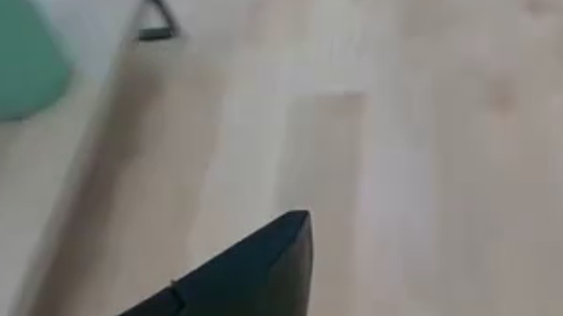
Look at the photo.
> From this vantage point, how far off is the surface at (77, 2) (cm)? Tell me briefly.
In camera coordinates, the surface at (77, 2) has a depth of 43.4 centimetres.
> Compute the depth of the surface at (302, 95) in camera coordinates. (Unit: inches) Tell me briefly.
In this image, the depth of the surface at (302, 95) is roughly 15.3 inches.
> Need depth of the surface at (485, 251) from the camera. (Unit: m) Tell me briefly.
From where the picture was taken, the surface at (485, 251) is about 0.291 metres away.
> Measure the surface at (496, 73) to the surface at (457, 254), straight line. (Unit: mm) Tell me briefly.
The surface at (457, 254) lies at a distance from the surface at (496, 73) of about 126 millimetres.
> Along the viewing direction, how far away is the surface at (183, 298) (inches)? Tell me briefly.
In this image, the depth of the surface at (183, 298) is roughly 3.0 inches.
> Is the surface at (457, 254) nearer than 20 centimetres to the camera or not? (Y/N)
N.
